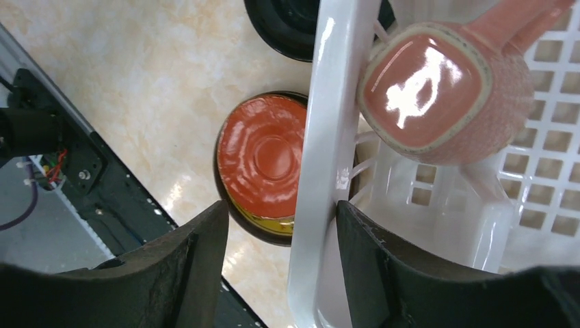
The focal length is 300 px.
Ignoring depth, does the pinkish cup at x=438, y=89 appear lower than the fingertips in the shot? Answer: no
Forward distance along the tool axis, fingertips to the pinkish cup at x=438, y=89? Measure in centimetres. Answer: 2.0 cm
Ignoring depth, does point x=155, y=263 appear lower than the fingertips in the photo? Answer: yes
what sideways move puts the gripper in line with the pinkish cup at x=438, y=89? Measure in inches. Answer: 2.5 in to the right
